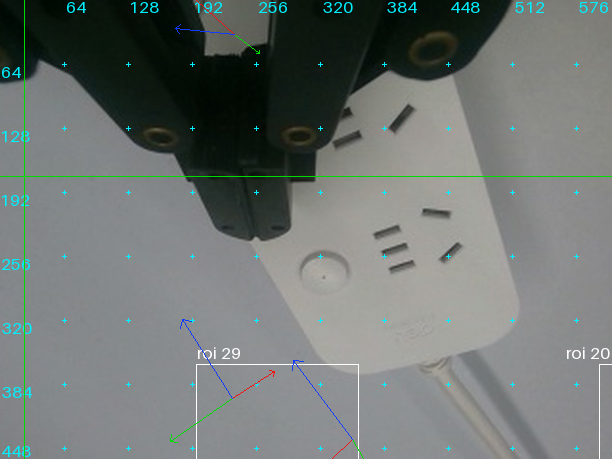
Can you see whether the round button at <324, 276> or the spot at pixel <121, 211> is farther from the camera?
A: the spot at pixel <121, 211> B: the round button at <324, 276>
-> A: the spot at pixel <121, 211>
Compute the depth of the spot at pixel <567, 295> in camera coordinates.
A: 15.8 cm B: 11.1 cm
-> A: 15.8 cm
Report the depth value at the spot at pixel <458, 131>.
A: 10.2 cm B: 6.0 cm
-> A: 10.2 cm
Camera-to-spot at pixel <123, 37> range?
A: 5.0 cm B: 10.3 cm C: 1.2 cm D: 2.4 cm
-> A: 5.0 cm
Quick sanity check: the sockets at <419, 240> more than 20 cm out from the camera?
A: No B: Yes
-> A: No
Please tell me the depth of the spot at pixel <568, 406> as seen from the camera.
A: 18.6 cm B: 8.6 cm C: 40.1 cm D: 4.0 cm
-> A: 18.6 cm
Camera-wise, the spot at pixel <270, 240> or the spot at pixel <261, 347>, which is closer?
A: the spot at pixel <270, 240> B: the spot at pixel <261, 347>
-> A: the spot at pixel <270, 240>
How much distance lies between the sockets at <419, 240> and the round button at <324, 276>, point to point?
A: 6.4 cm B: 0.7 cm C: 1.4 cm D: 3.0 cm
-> D: 3.0 cm
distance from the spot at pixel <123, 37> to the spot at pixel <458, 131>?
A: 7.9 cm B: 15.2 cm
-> A: 7.9 cm
